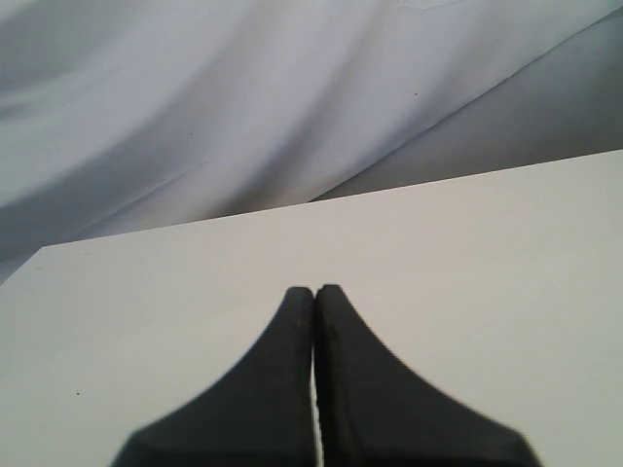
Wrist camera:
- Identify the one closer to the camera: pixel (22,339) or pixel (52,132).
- Pixel (22,339).
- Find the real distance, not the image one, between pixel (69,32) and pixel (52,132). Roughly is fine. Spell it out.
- Nineteen centimetres.
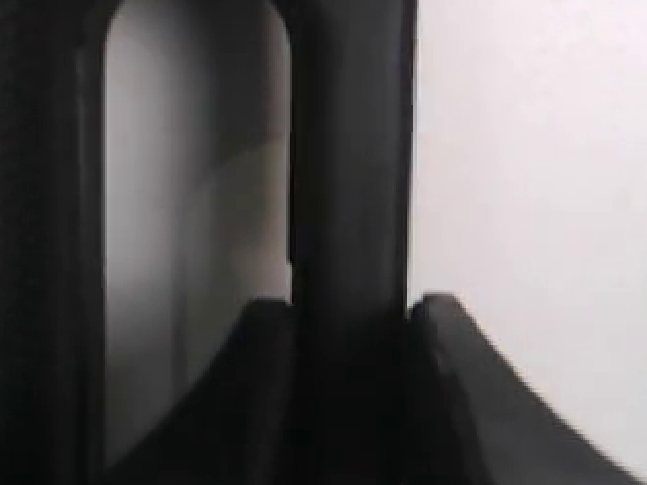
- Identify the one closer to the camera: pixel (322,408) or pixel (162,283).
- Pixel (322,408).
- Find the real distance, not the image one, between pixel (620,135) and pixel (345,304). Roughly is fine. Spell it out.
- Seven centimetres.
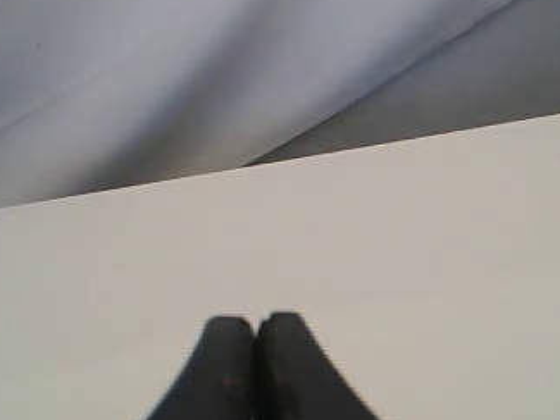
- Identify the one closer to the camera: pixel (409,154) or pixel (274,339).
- Pixel (274,339).
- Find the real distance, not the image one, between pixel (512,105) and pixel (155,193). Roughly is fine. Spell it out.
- Forty-nine centimetres.
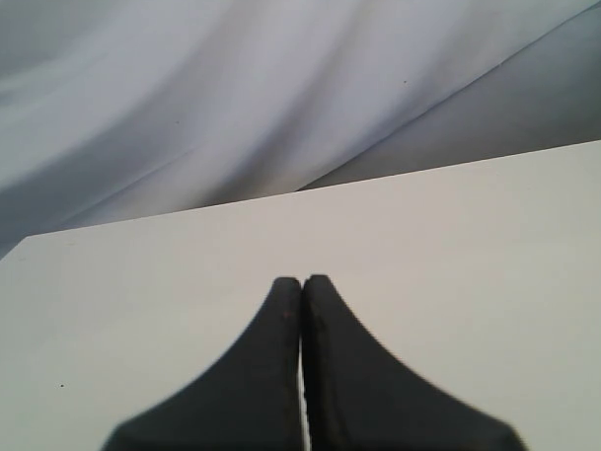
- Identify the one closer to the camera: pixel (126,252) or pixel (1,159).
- Pixel (126,252).
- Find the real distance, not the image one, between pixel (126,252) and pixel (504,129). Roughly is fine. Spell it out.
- Seventy-four centimetres.
